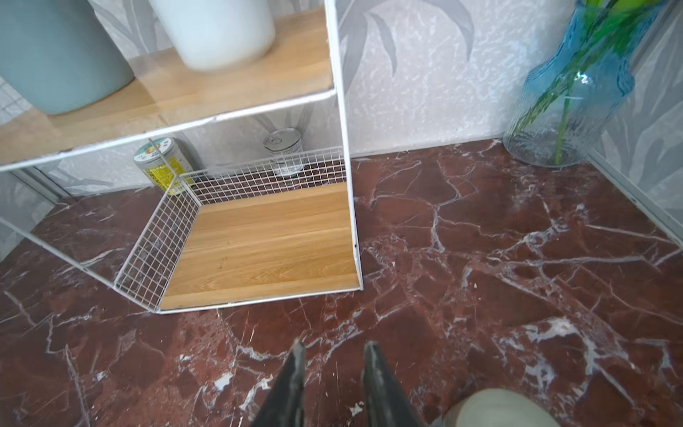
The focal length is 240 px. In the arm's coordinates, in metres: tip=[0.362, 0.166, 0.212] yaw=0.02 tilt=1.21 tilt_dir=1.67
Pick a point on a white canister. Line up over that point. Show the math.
White canister: pixel (221, 33)
Where the gripper would land: (374, 412)
Error right in the picture ≈ -0.063 m
Error up in the picture ≈ 0.165 m
Picture right, in the arm's axes = (cos(yaw), sin(yaw)) = (cos(0.02), sin(0.02)) = (1.000, 0.020)
Picture up, in the arm's axes = (-sin(yaw), cos(yaw)) = (-0.020, 1.000)
Move = error right × picture right + error up × picture up = -0.063 × (1.000, 0.020) + 0.165 × (-0.020, 1.000) = (-0.066, 0.164) m
Goal = tip + move = (0.362, 0.166) + (-0.066, 0.164) = (0.296, 0.330) m
Length of the move = √((-0.066)² + 0.164²) = 0.177 m
Lined up before the move (within 0.02 m)? 0.177 ≥ 0.02, so no
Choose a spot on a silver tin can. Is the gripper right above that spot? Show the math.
Silver tin can: pixel (283, 141)
Where the gripper would land: (374, 412)
Error right in the picture ≈ -0.131 m
Error up in the picture ≈ 0.390 m
Picture right, in the arm's axes = (cos(yaw), sin(yaw)) = (cos(0.02), sin(0.02)) = (1.000, 0.020)
Picture up, in the arm's axes = (-sin(yaw), cos(yaw)) = (-0.020, 1.000)
Move = error right × picture right + error up × picture up = -0.131 × (1.000, 0.020) + 0.390 × (-0.020, 1.000) = (-0.139, 0.387) m
Goal = tip + move = (0.362, 0.166) + (-0.139, 0.387) = (0.223, 0.553) m
Length of the move = √((-0.139)² + 0.387²) = 0.411 m
Lined up (within 0.02 m)? 0.411 ≥ 0.02, so no
